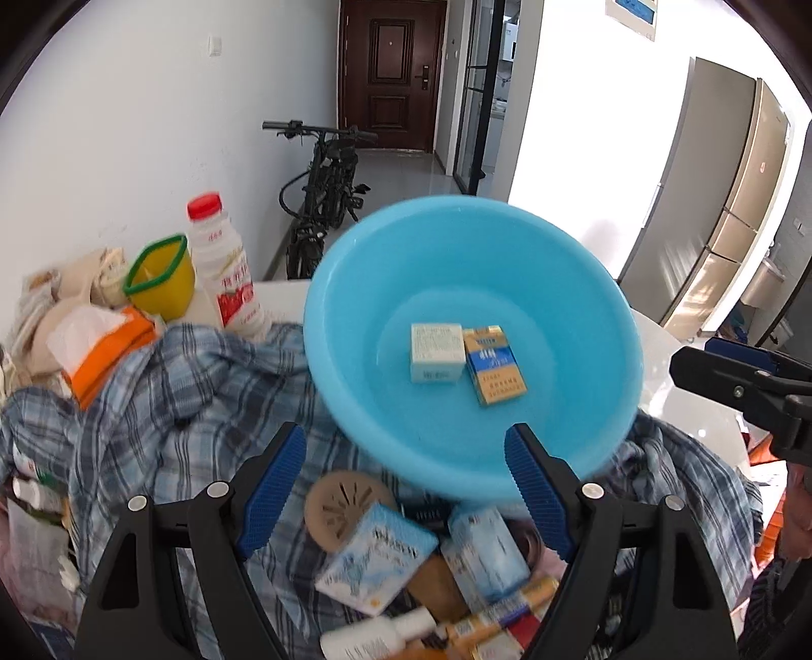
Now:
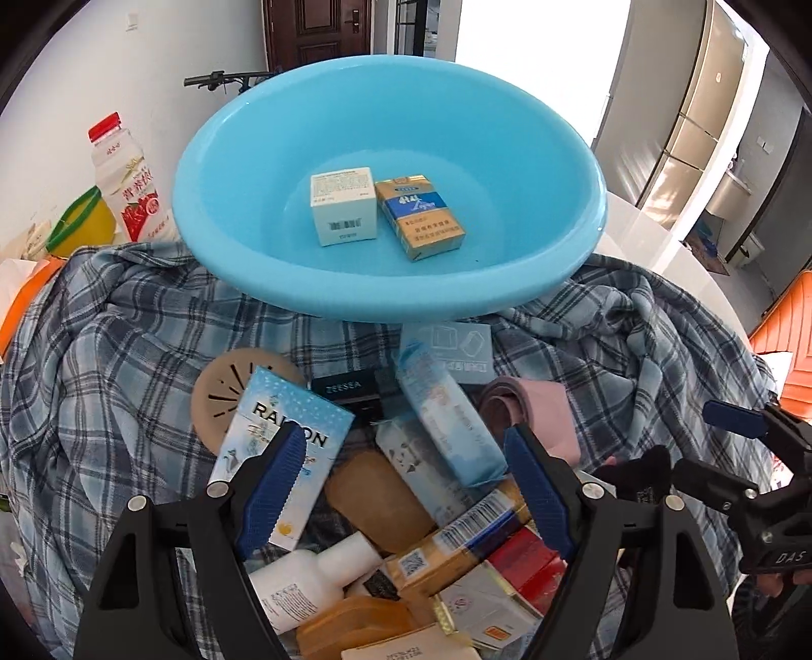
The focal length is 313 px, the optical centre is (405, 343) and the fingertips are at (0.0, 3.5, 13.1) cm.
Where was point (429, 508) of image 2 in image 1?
[465, 596]
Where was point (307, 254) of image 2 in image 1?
[400, 391]
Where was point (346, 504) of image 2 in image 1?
[416, 588]
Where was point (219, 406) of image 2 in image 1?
[330, 515]
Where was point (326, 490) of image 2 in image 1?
[408, 582]
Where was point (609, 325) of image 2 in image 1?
[621, 472]
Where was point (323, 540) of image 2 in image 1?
[394, 609]
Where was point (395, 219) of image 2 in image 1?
[474, 372]
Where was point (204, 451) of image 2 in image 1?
[309, 542]
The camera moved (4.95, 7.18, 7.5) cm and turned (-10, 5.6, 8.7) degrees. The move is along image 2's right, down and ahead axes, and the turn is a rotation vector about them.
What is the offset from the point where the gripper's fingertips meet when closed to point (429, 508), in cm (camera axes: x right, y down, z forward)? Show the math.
In image 1: (465, 596)
Lens distortion: too large to triangulate
Depth by eye ≈ 13.9 cm
Right of the camera ≈ 1.2 cm
Down from the camera ≈ 8.2 cm
Offset = (right, down, depth) − fingertips = (1.2, 8.2, 13.9) − (0.0, 3.5, 13.1) = (1.2, 4.7, 0.8) cm
Would closing now pinch that exact spot? no
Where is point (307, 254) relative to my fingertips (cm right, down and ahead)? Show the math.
In image 1: (400, 391)
Lens distortion: too large to triangulate
Depth by eye ≈ 25.2 cm
Right of the camera ≈ -8.5 cm
Down from the camera ≈ -7.6 cm
Offset = (right, down, depth) − fingertips = (-8.5, -7.6, 25.2) − (0.0, 3.5, 13.1) = (-8.5, -11.1, 12.1) cm
Would closing now pinch that exact spot? no
